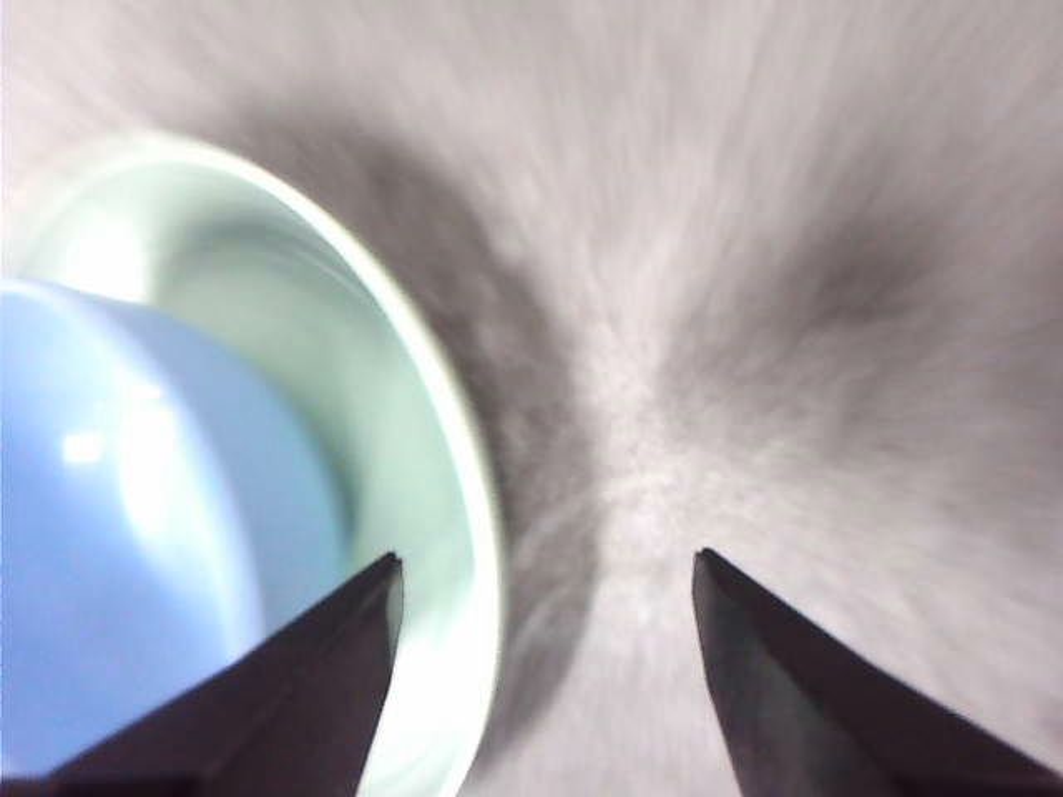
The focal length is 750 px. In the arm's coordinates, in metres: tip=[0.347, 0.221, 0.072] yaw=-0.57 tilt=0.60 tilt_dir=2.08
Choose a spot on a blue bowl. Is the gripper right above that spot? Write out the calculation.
Blue bowl: at (135, 532)
Spot straight below the gripper: (652, 518)
Error right in the image ≈ -0.142 m
Error up in the image ≈ -0.019 m
Image right, in the arm's axes = (cos(yaw), sin(yaw)) = (cos(-0.57), sin(-0.57)) = (0.842, -0.540)
Image up, in the arm's axes = (-sin(yaw), cos(yaw)) = (0.540, 0.842)
Move = error right * image right + error up * image up = -0.142 * (0.842, -0.540) + (-0.019) * (0.540, 0.842) = (-0.130, 0.061) m
Target = tip + move = (0.347, 0.221) + (-0.130, 0.061) = (0.217, 0.282) m
Length of the move = sqrt((-0.130)^2 + 0.061^2) = 0.144 m
Lined up (within 0.02 m)? 0.144 >= 0.02, so no
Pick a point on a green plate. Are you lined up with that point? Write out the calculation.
Green plate: at (424, 450)
Spot straight below the gripper: (652, 518)
Error right in the image ≈ -0.048 m
Error up in the image ≈ 0.012 m
Image right, in the arm's axes = (cos(yaw), sin(yaw)) = (cos(-0.57), sin(-0.57)) = (0.842, -0.540)
Image up, in the arm's axes = (-sin(yaw), cos(yaw)) = (0.540, 0.842)
Move = error right * image right + error up * image up = -0.048 * (0.842, -0.540) + 0.012 * (0.540, 0.842) = (-0.034, 0.036) m
Target = tip + move = (0.347, 0.221) + (-0.034, 0.036) = (0.313, 0.257) m
Length of the move = sqrt((-0.034)^2 + 0.036^2) = 0.050 m
Lined up (within 0.02 m)? 0.050 >= 0.02, so no
